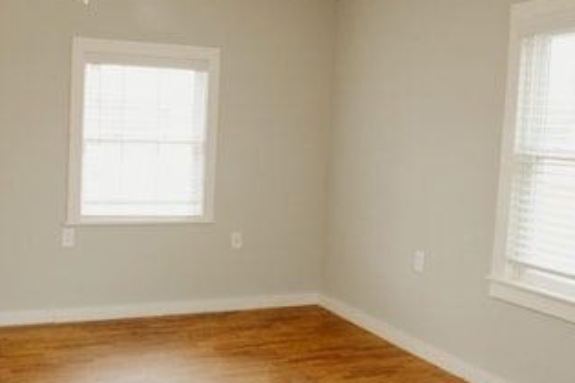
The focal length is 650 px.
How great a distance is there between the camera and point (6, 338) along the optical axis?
400 centimetres

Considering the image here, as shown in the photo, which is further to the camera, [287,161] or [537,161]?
[287,161]

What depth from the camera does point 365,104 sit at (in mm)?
4735

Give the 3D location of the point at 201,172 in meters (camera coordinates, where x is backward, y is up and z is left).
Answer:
(-4.77, 0.14, 0.64)

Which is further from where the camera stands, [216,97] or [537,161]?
[216,97]

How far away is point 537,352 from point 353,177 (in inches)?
74.9

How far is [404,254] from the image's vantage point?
4352 millimetres

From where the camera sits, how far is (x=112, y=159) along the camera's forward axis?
4493mm

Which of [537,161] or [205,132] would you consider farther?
[205,132]

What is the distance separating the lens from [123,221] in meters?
4.54

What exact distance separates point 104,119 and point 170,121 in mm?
472

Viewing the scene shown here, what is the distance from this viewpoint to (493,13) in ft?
11.9

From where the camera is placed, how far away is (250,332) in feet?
14.5

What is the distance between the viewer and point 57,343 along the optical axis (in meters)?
3.96

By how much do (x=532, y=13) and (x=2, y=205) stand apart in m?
3.35

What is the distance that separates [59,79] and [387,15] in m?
2.25

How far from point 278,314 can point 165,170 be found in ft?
4.47

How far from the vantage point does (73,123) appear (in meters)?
4.30

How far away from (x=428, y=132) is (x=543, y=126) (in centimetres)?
84

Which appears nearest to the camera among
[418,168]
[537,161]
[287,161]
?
[537,161]

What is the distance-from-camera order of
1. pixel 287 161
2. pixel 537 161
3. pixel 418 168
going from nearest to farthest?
pixel 537 161, pixel 418 168, pixel 287 161

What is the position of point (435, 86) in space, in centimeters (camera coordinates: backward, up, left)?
(-406, 64, -89)

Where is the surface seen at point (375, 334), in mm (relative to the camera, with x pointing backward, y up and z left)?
(-4574, -975, -587)
